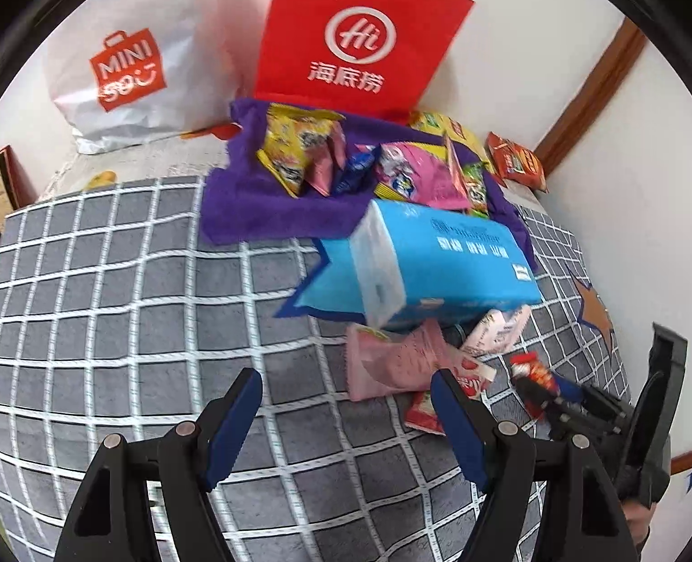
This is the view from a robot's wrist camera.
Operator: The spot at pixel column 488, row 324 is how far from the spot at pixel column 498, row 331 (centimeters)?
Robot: Approx. 1.5 cm
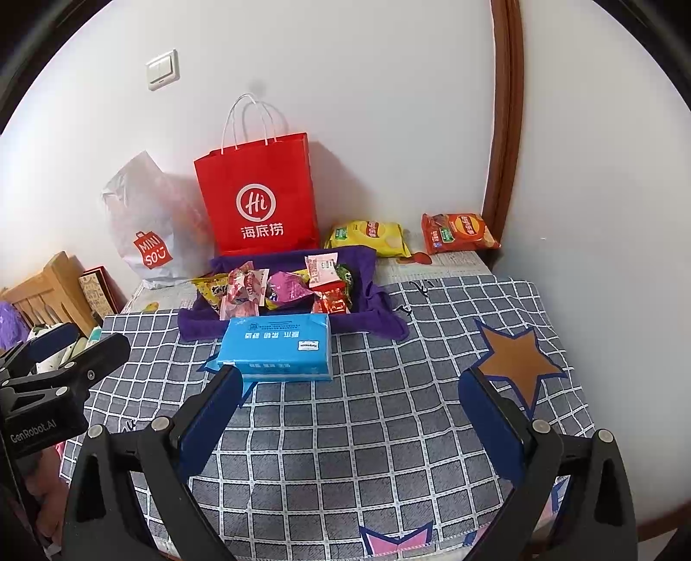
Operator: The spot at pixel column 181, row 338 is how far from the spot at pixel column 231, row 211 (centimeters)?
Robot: Approx. 27.4 cm
